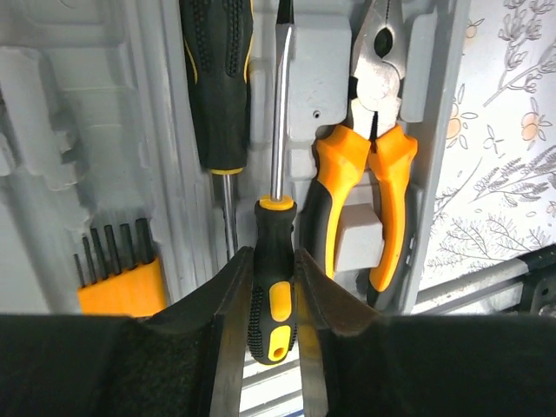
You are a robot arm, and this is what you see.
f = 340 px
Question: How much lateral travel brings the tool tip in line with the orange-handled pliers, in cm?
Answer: 4.4 to the right

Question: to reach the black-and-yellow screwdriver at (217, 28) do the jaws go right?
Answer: No.

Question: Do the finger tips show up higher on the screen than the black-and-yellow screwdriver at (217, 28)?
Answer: No.

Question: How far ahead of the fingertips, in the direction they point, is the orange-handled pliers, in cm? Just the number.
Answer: 4.2

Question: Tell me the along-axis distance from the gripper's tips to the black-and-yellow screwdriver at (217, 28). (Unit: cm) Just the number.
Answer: 3.7

